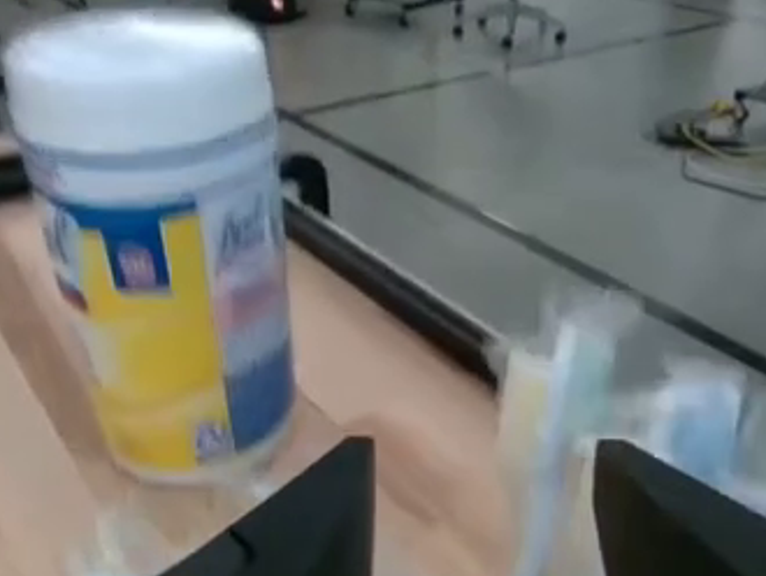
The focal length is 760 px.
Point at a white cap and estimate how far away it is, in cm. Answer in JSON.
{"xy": [126, 80], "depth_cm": 28.0}
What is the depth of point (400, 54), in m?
4.372
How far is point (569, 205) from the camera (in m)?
2.765
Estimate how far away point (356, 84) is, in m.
3.867
